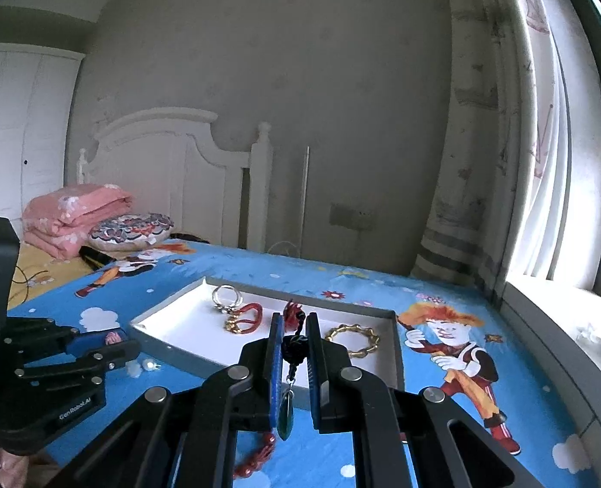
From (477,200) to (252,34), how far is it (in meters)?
1.206

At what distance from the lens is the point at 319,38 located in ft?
3.011

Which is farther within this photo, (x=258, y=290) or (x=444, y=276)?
(x=444, y=276)

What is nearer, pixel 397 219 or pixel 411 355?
pixel 411 355

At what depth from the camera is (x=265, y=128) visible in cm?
102.1

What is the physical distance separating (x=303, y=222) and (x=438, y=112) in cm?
72.2

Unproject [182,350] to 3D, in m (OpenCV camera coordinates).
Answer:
(-0.114, 0.102, 0.223)

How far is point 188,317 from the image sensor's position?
33.3 centimetres

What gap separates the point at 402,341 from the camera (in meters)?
0.328

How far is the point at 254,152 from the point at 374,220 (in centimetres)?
55.7

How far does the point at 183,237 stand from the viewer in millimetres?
1114

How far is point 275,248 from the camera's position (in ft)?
3.608

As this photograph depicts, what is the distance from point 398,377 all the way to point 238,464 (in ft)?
0.557

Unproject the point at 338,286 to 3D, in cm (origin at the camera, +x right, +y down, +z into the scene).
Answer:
(7.3, 8.0, 49.7)

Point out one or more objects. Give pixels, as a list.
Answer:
- green pendant (286, 416)
- window sill (551, 317)

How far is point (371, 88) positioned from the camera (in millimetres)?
911

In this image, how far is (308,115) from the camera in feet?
3.269

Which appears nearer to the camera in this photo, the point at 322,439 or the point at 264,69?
the point at 322,439
